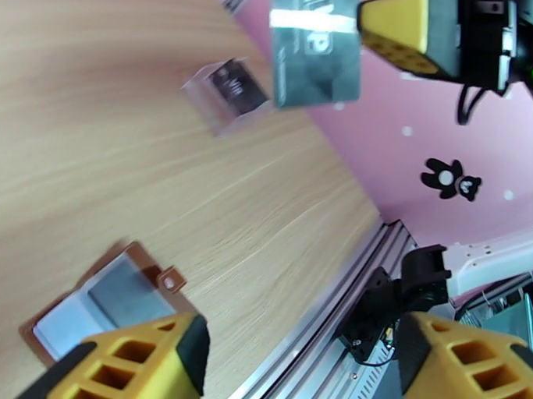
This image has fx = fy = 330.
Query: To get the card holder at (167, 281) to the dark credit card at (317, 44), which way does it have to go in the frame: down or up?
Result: up
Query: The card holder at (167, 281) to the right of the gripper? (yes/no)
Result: No.
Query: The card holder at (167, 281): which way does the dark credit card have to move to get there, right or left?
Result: left
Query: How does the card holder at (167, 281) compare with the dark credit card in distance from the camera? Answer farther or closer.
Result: farther
